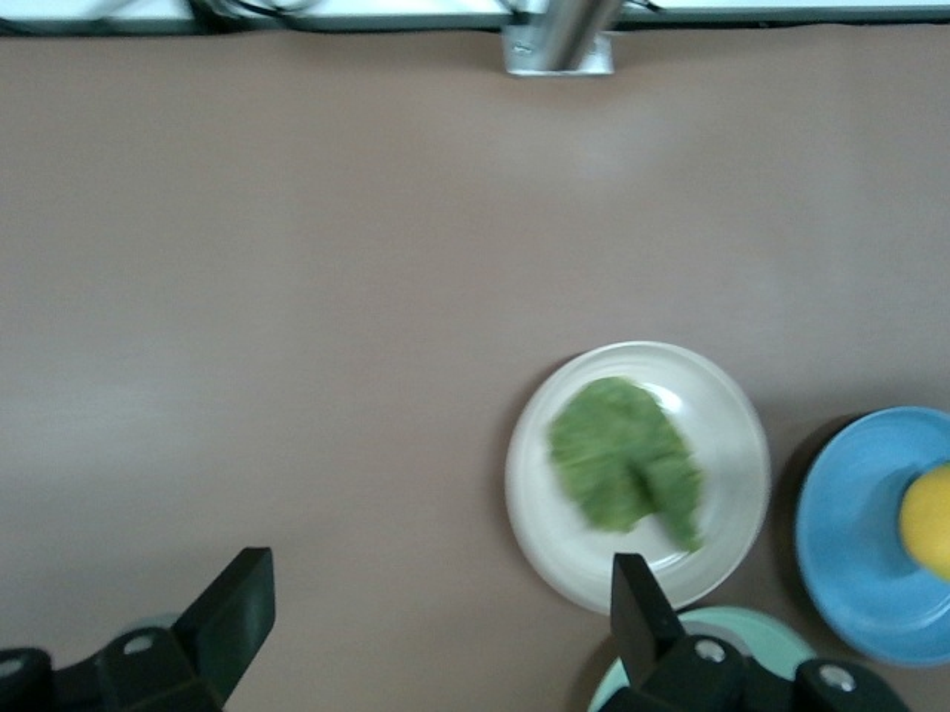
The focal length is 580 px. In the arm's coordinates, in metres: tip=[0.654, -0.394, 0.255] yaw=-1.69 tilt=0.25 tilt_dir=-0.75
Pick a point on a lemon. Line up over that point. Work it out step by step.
Lemon: pixel (925, 508)
Spot straight below the gripper: (415, 488)
Error right in the image ≈ 0.379 m
Error up in the image ≈ -0.024 m
Image right, in the arm's axes = (cos(yaw), sin(yaw)) = (cos(-1.69), sin(-1.69)) = (-0.119, -0.993)
Image up, in the arm's axes = (-sin(yaw), cos(yaw)) = (0.993, -0.119)
Move = error right * image right + error up * image up = 0.379 * (-0.119, -0.993) + (-0.024) * (0.993, -0.119) = (-0.069, -0.373) m
New position = tip + move = (0.654, -0.394) + (-0.069, -0.373) = (0.585, -0.767) m
Length of the move = sqrt((-0.069)^2 + (-0.373)^2) = 0.379 m
Lined up to begin with (within 0.02 m)? 0.379 >= 0.02, so no
